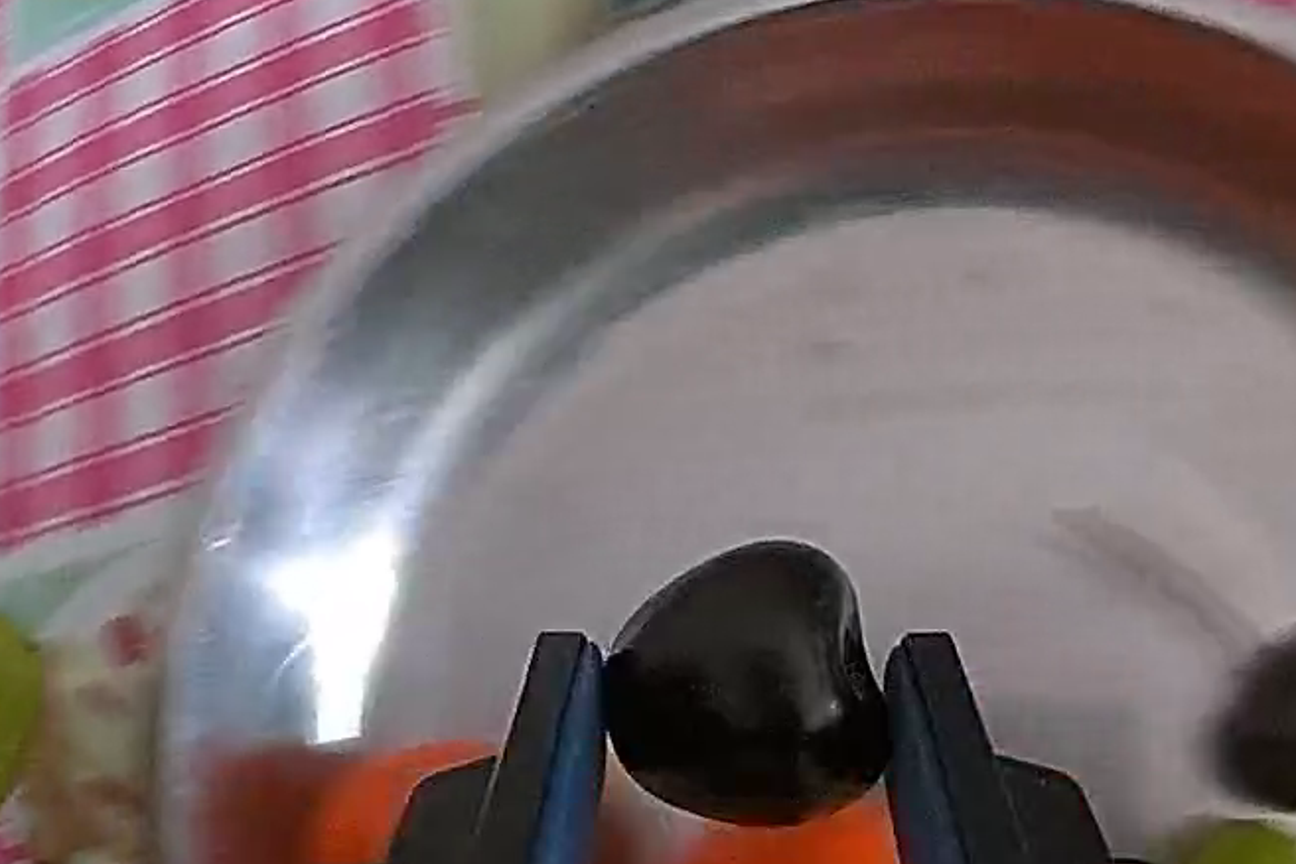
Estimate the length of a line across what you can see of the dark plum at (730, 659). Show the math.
Physical size ≈ 2.7 cm
Edges: (704, 562), (775, 827)
Apparent size = √((775 - 704)² + (827 - 562)²) = 274 px
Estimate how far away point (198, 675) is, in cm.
16.5
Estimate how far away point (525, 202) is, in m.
0.187
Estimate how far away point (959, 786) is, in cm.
9.1
